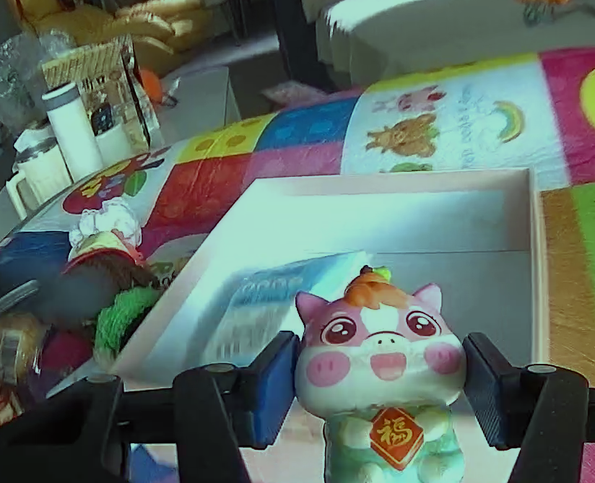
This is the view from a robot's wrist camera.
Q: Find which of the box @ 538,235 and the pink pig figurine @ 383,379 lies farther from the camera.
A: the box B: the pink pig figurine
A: A: the box
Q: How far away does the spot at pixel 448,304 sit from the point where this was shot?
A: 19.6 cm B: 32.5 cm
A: B: 32.5 cm
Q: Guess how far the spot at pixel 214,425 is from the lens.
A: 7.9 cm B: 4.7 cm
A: A: 7.9 cm
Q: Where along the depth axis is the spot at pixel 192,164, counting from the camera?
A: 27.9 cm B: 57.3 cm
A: B: 57.3 cm
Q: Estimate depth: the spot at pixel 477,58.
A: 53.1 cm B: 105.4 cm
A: B: 105.4 cm
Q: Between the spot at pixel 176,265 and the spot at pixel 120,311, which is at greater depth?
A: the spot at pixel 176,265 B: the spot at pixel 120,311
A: A: the spot at pixel 176,265
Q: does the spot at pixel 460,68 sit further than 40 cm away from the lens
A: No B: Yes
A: B: Yes
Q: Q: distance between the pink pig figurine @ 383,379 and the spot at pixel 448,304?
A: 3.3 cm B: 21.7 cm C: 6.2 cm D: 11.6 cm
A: B: 21.7 cm
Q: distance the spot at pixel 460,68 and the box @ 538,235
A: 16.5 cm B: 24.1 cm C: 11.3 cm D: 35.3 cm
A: D: 35.3 cm
